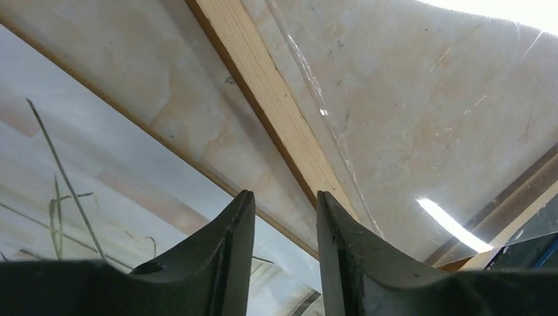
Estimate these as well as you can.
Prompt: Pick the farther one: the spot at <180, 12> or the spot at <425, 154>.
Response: the spot at <425, 154>

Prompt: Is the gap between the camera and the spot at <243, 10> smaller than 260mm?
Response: yep

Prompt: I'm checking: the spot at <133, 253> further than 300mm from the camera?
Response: nope

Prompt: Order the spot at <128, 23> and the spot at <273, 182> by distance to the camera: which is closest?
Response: the spot at <128, 23>

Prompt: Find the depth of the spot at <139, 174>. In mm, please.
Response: 158mm

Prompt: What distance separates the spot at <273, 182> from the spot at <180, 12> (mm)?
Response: 93mm

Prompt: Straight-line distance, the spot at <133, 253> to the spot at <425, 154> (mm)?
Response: 184mm

